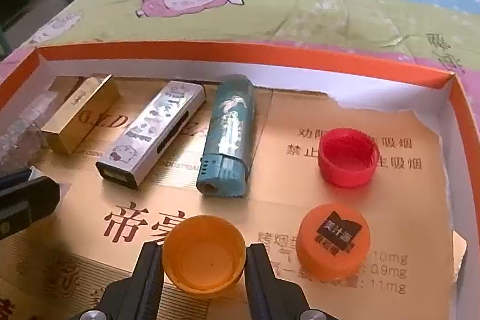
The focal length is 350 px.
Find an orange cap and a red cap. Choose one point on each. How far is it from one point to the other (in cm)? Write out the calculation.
Orange cap: at (205, 253), depth ≈ 12.4 cm
Red cap: at (348, 157), depth ≈ 16.1 cm
Offset in the image plane ≈ 8.0 cm
Depth offset = 16.1 − 12.4 = 3.7 cm
Total distance = √(offset in the image plane² + depth offset²) = √(8.0² + 3.7²) = 8.8 cm
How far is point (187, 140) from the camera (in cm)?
19.2
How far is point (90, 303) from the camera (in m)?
0.137
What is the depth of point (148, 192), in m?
0.170
